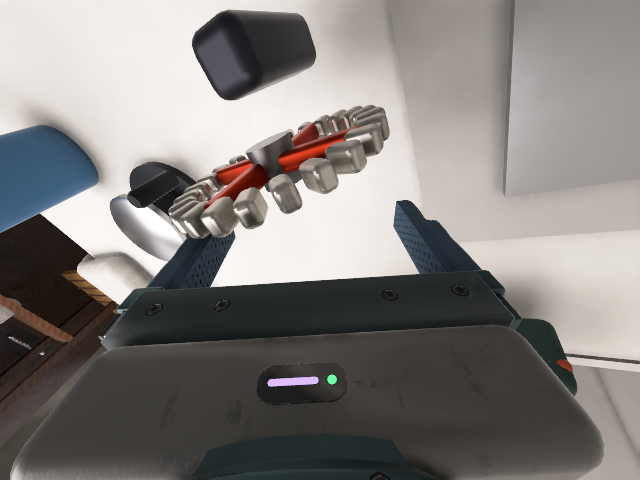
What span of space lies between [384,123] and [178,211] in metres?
0.101

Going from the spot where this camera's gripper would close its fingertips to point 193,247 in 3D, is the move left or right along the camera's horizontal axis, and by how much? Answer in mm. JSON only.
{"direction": "left", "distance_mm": 61}

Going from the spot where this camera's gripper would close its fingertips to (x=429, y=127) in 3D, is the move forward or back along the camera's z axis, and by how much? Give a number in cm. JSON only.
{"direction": "forward", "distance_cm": 4.7}

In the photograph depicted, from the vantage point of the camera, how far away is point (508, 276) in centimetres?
29.0

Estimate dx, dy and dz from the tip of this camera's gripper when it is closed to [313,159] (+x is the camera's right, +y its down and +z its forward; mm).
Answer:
(2, -16, -74)

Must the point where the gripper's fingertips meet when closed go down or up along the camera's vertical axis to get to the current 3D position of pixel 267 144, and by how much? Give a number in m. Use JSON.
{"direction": "up", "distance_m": 0.034}

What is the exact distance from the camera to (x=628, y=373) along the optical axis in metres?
1.192

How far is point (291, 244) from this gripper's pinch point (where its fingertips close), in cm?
22.2

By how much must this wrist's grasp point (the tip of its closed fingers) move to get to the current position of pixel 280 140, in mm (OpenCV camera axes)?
(-15, -37, -42)

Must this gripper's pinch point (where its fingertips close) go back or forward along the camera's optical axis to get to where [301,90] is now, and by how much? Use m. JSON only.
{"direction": "forward", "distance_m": 0.065}

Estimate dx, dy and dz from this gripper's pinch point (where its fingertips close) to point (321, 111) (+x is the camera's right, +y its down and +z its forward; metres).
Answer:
(0.006, -0.113, 0.072)

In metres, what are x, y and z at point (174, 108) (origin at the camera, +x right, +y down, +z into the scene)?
(-0.175, -0.158, 0.286)

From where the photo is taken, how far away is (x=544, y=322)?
0.249m

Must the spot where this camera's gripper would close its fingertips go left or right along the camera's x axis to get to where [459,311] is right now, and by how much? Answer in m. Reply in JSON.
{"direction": "right", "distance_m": 0.043}

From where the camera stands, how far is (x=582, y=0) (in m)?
0.136

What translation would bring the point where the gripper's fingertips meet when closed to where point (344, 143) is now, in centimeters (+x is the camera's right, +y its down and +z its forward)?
(1.4, -2.2, -7.3)

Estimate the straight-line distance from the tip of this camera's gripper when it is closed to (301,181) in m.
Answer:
0.147

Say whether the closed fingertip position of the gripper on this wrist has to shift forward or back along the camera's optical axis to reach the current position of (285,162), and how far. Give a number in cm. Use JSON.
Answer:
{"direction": "back", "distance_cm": 4.0}

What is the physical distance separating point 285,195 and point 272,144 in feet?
0.168
